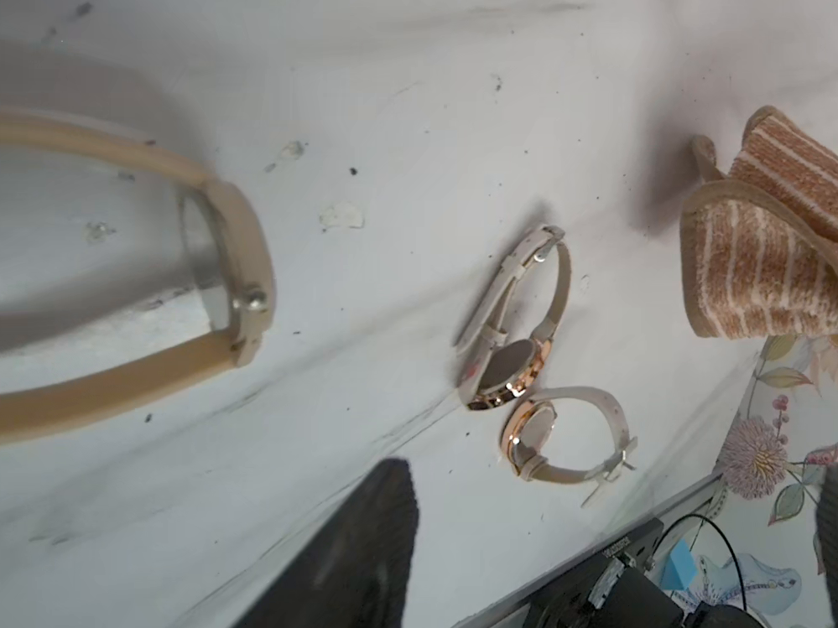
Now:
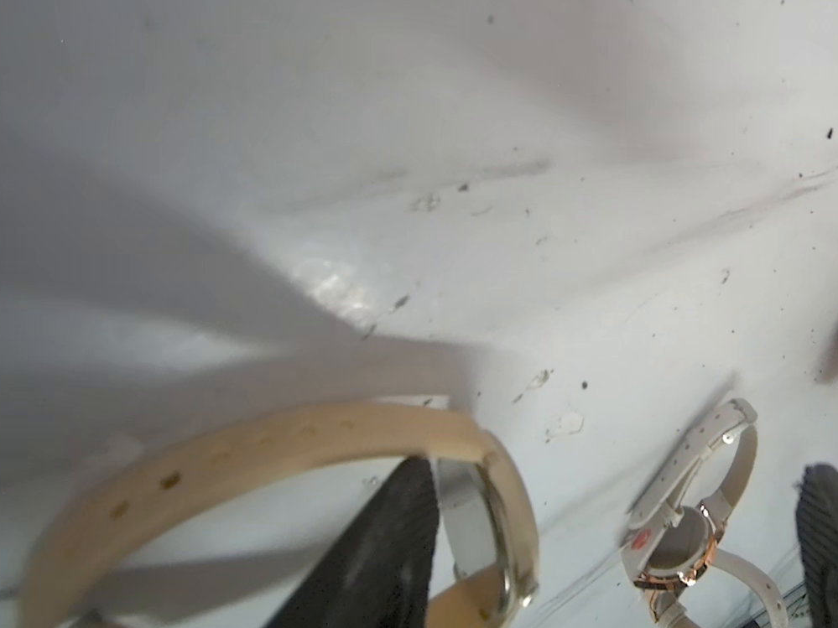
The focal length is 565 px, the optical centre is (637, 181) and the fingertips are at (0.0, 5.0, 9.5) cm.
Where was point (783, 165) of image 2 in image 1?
out of view
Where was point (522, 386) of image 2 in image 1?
[272, 153]
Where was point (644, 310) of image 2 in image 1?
[404, 91]
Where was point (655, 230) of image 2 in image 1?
out of view
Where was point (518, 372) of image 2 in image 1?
[264, 136]
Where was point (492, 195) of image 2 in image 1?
out of view
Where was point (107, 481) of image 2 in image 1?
out of view
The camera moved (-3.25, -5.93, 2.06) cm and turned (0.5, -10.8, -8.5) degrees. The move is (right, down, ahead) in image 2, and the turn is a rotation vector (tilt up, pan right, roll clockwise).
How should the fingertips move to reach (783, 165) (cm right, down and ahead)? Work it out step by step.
Same point in image 1: out of view, so can't triangulate
Depth ≈ 15.5 cm
Right of the camera = (x - centre x) × depth / focal length = (783 - 637) × 15.5 / 565 = 4.0 cm
Down from the camera = (y - centre y) × depth / focal length = (165 - 181) × 15.5 / 565 = -0.4 cm
Offset = (right, down, depth) - fingertips = (4.0, -0.4, 15.5) - (0.0, 5.0, 9.5) = (4.0, -5.4, 6.0) cm
If I closed now, would that point be between the fingertips? no
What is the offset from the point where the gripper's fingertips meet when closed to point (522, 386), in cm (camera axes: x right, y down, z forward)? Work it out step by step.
Same point in image 1: (272, 153)
Lens distortion: small
With the camera's turn undone = (272, 153) rotated by (-0.5, 10.8, 8.5) degrees = (415, 119)
Disparity in y = 119 - 386 = -267 px
Pixels from centre = 119 - 181 = -62 px
Depth = (focal length × move down - pixels from centre × move ahead) / disparity = (565 × (-5.93) - (-62) × 2.06) / (-267) = (-3350.45 - (-127.72)) / (-267) = -3222.73 / (-267) = 12.1 cm
Right of the camera ≈ -2.5 cm
Down from the camera ≈ 4.1 cm
Offset = (right, down, depth) - fingertips = (-2.5, 4.1, 12.1) - (0.0, 5.0, 9.5) = (-2.5, -0.9, 2.6) cm
If I closed now, would that point be between the fingertips? no
